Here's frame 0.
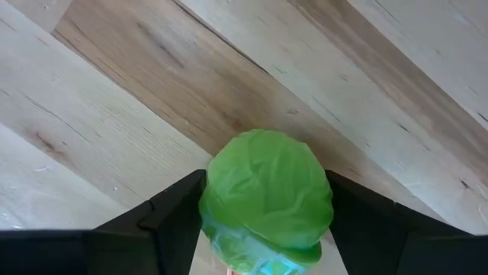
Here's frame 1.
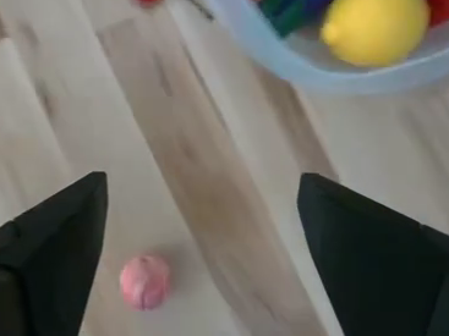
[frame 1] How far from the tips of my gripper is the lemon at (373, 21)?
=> Roughly 13 cm.
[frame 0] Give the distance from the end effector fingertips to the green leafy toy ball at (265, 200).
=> Roughly 3 cm.
